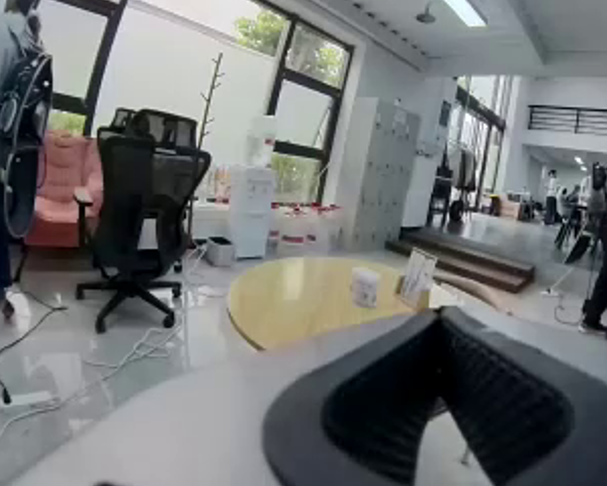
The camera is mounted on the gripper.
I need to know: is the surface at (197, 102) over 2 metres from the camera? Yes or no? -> yes
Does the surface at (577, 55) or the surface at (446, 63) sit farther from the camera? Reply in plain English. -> The surface at (446, 63) is farther.
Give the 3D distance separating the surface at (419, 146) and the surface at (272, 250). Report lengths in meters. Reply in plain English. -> I'd say 2.5 metres.
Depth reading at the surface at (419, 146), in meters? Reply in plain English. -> I'd estimate 4.0 metres.
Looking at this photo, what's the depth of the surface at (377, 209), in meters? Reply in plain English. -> Its depth is about 3.8 metres.
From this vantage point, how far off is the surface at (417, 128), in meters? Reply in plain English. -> The surface at (417, 128) sits about 3.7 metres away.
